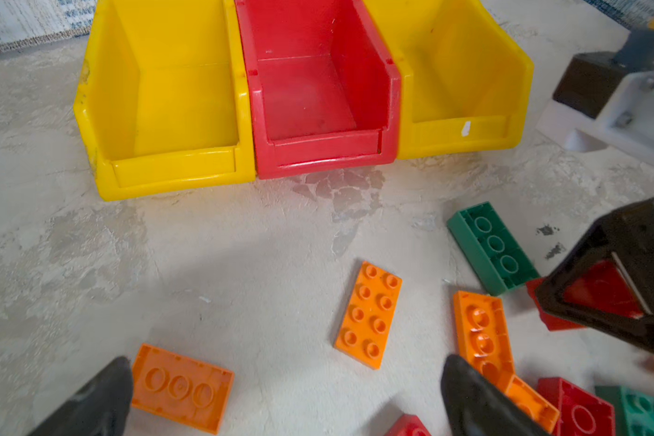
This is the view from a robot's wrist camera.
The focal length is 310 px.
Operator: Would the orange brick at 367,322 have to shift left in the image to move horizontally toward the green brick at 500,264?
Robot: no
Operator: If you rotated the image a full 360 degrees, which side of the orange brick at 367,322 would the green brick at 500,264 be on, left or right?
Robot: right
